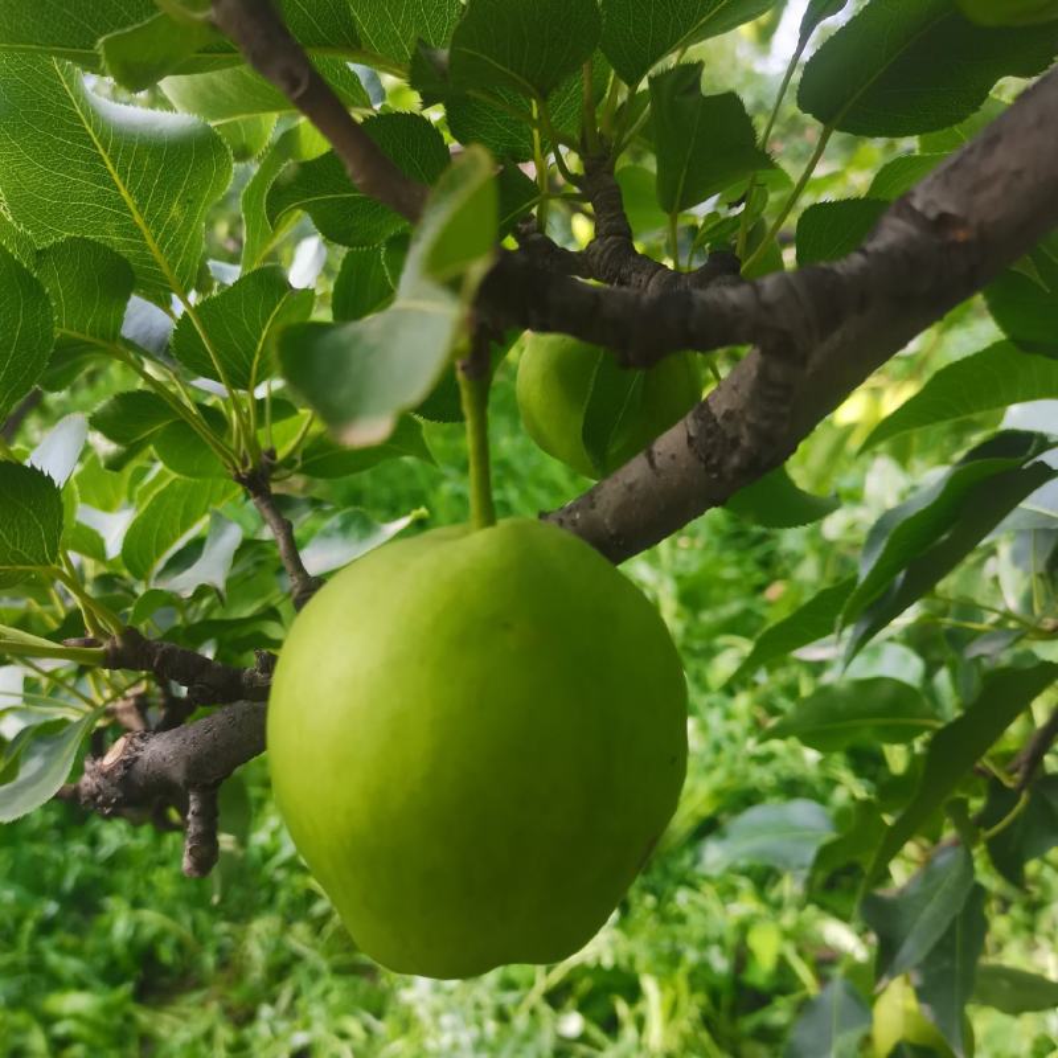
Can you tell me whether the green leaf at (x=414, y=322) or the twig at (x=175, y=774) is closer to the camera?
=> The green leaf.
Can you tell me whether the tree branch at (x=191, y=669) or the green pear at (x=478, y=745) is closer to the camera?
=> The green pear.
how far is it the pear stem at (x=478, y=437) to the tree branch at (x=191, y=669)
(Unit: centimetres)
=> About 16 centimetres.
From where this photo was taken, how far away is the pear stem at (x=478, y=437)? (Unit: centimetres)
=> About 31 centimetres.
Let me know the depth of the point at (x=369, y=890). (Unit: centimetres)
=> About 30 centimetres.
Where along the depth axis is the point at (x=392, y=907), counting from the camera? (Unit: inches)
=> About 12 inches.
